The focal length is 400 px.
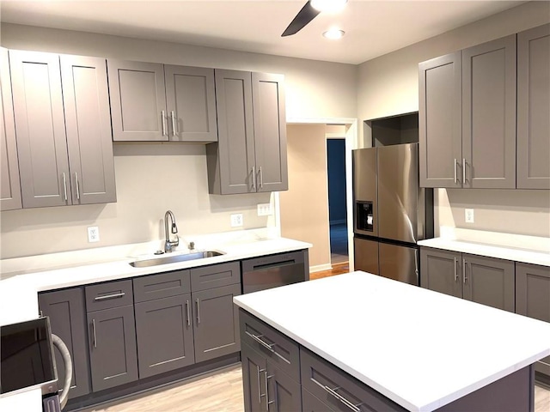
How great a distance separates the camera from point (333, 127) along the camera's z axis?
6121mm

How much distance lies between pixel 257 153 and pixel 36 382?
2.59 m

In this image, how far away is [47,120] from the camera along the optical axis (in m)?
2.76

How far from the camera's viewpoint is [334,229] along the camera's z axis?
1036 centimetres

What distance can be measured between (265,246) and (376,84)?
7.29ft

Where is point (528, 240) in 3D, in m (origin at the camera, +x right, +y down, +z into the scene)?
(1.93, 0.26, 3.02)

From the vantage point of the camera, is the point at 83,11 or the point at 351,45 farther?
the point at 351,45

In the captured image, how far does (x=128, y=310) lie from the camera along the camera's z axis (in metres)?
2.81

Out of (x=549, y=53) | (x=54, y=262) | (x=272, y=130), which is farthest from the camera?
(x=272, y=130)

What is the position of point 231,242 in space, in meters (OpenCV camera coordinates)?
(-0.41, 0.35, 3.79)

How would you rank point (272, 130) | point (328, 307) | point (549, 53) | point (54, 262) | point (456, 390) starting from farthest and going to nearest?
point (272, 130) > point (54, 262) > point (549, 53) > point (328, 307) > point (456, 390)

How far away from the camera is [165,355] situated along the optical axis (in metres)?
2.96

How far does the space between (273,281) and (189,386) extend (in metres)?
1.03

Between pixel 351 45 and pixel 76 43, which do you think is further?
pixel 351 45

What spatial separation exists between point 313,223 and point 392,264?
2077 mm

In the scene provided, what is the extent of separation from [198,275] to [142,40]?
6.68 ft

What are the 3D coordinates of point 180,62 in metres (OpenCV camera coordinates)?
(-0.84, -1.28, 3.54)

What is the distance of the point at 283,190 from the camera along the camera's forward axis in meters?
3.71

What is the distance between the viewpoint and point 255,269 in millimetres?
3287

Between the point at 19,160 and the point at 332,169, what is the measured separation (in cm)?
852

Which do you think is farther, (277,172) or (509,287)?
(277,172)

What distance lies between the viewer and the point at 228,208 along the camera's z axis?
150 inches

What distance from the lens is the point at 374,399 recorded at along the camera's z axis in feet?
3.95
